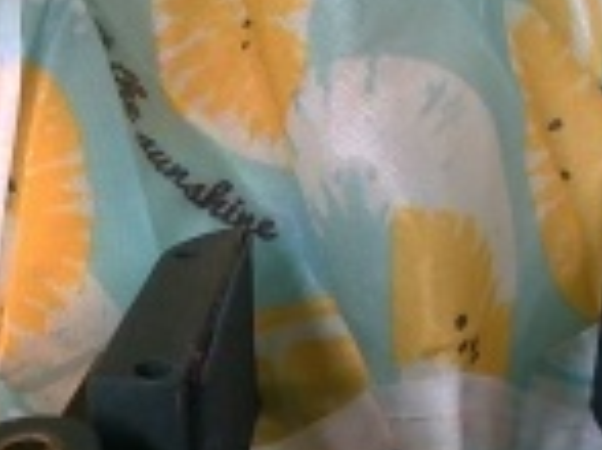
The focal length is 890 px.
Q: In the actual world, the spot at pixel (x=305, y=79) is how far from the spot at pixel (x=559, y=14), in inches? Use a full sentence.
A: The direct distance between the spot at pixel (x=305, y=79) and the spot at pixel (x=559, y=14) works out to 1.4 inches.
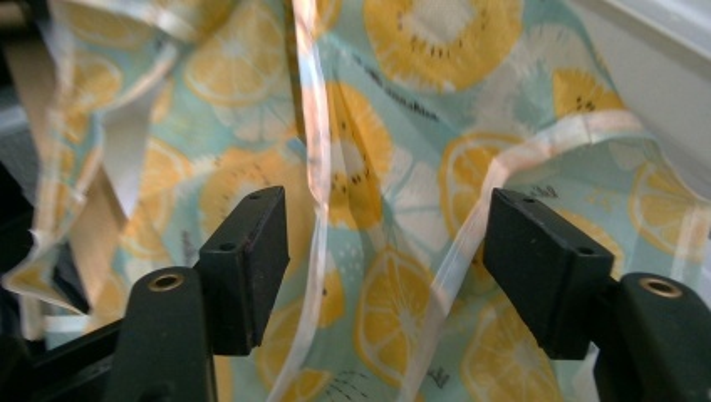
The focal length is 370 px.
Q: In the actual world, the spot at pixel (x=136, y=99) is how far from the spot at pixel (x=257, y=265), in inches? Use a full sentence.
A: The direct distance between the spot at pixel (x=136, y=99) and the spot at pixel (x=257, y=265) works out to 7.1 inches.
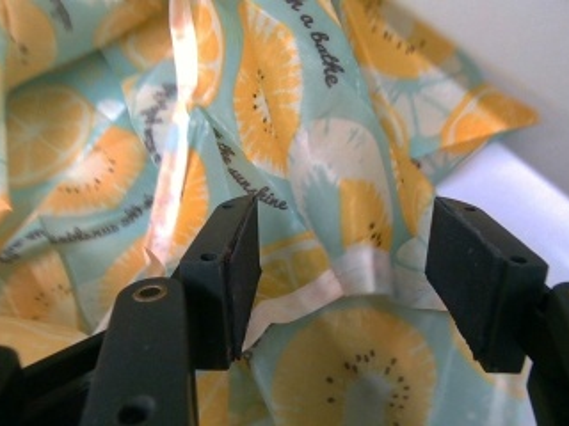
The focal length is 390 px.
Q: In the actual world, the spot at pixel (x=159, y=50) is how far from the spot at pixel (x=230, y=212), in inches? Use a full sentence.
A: The direct distance between the spot at pixel (x=159, y=50) and the spot at pixel (x=230, y=212) works out to 4.0 inches.
